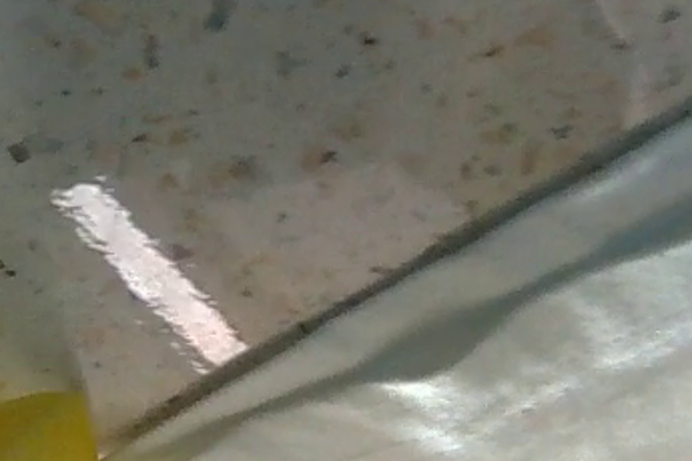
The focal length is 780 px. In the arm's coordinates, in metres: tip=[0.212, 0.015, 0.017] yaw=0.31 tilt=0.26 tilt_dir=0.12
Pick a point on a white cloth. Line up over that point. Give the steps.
White cloth: pixel (486, 449)
Where the gripper would land: (386, 375)
Offset right in the picture ≈ 0.015 m
Offset up in the picture ≈ -0.018 m
Picture right, in the arm's axes = (cos(yaw), sin(yaw)) = (cos(0.31), sin(0.31)) = (0.952, 0.305)
Picture up, in the arm's axes = (-sin(yaw), cos(yaw)) = (-0.305, 0.952)
Move = offset right × picture right + offset up × picture up = 0.015 × (0.952, 0.305) + (-0.018) × (-0.305, 0.952) = (0.020, -0.013) m
Target = tip + move = (0.212, 0.015) + (0.020, -0.013) = (0.232, 0.002) m
Length of the move = √(0.020² + (-0.013)²) = 0.024 m
Lined up before moving (within 0.02 m)? 0.024 ≥ 0.02, so no
